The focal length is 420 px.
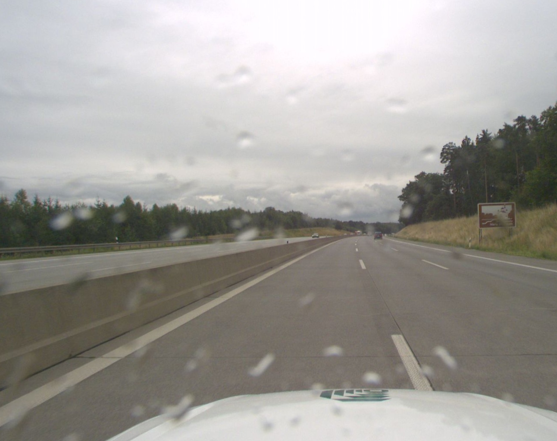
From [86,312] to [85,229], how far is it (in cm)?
8526

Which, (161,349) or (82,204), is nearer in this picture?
(161,349)

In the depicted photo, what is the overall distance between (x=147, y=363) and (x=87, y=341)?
131 centimetres

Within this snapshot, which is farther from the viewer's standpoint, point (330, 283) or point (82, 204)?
point (82, 204)

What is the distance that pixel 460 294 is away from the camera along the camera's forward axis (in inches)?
369

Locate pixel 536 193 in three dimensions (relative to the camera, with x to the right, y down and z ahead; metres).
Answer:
(39.22, -4.03, 57.88)

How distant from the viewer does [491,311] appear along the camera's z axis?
291 inches

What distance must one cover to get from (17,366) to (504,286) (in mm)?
10713

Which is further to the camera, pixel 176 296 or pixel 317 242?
pixel 317 242

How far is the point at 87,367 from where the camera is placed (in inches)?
203

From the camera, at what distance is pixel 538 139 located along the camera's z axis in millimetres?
55696

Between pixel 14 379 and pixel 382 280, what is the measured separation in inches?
400

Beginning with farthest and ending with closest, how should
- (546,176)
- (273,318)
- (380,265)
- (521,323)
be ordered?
(546,176) → (380,265) → (273,318) → (521,323)

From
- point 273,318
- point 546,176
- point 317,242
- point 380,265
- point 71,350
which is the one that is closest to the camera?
point 71,350

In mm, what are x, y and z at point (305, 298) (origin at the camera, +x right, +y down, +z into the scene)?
(704, 1798, 9698)

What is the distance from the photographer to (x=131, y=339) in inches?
256

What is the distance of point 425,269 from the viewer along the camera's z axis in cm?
1620

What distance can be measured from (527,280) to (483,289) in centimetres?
273

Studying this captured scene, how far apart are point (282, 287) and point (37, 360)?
7.11m

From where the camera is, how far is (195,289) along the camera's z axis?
397 inches

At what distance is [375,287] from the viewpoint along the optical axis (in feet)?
37.4

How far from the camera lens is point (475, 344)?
5259 millimetres

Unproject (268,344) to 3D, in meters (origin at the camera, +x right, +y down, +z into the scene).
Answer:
(-0.08, 1.68, 5.79)
